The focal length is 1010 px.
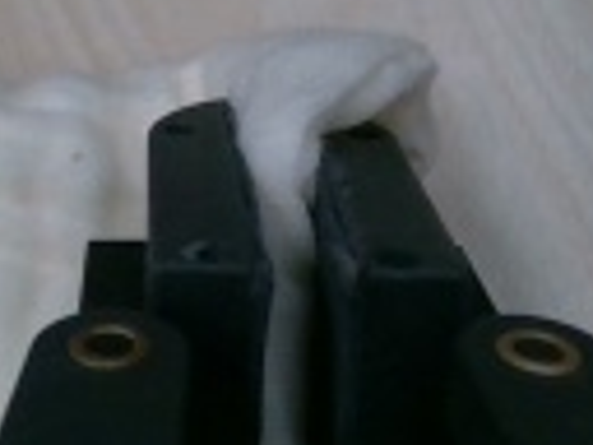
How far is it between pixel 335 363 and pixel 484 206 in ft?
0.174

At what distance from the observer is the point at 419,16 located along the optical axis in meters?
0.134

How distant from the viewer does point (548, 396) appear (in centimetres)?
6.7

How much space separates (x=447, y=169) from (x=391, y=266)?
0.183 ft

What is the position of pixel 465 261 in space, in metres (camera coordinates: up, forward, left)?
(-0.003, 0.075, -0.012)

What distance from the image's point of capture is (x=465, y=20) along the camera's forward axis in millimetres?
134

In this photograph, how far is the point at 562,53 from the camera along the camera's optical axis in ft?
0.435

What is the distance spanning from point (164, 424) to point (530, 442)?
21mm

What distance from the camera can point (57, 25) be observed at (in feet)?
0.441

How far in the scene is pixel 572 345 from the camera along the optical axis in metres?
0.072

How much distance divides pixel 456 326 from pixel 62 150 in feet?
0.132

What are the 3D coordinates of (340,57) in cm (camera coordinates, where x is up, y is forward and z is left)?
(1.5, 9.1, -0.4)

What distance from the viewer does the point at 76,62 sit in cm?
13.2

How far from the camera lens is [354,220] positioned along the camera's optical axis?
3.11 inches

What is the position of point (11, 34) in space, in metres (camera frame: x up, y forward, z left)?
(0.026, 0.134, 0.039)

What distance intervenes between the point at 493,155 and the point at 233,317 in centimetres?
6.3

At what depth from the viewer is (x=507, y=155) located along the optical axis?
0.128 m
